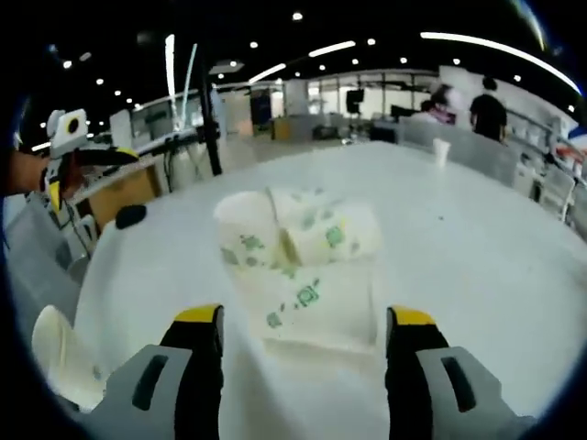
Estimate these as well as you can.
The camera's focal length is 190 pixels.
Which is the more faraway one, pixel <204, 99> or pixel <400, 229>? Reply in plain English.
Probably pixel <204, 99>.
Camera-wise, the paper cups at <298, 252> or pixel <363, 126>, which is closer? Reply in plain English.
The paper cups at <298, 252> is nearer the lens.
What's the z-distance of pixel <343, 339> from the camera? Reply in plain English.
Close to 132 mm.
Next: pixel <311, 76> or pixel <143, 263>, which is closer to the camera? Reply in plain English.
Pixel <143, 263> is nearer.
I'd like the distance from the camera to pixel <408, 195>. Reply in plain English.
It's roughly 344 mm from the lens.
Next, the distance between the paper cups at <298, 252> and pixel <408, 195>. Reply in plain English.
The distance is about 292 mm.
